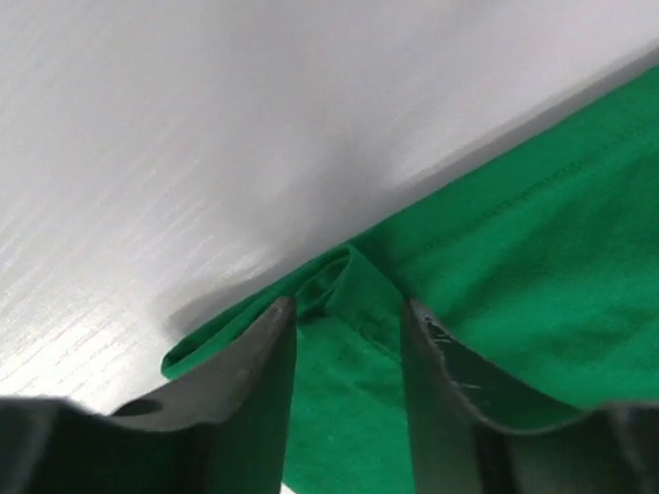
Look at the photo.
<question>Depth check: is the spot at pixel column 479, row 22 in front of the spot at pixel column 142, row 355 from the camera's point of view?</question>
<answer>yes</answer>
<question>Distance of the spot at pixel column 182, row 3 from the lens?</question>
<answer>13.4 centimeters</answer>
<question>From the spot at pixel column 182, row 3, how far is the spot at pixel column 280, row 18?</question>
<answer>2.5 centimeters</answer>
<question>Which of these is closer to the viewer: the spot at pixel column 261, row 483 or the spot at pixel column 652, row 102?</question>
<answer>the spot at pixel column 261, row 483</answer>
